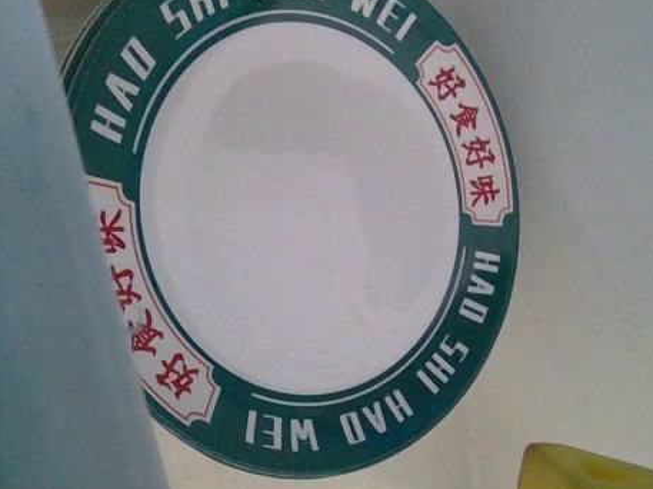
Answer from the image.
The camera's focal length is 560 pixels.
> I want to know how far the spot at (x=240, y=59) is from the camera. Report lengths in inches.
About 7.5 in.
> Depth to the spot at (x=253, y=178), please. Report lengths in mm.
About 201 mm.
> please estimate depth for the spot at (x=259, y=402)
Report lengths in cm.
About 18.6 cm.
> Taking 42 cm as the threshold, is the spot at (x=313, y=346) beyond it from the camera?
No.
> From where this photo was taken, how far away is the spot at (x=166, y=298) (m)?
About 0.175 m.
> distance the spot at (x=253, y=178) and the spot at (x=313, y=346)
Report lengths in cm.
About 6.5 cm.
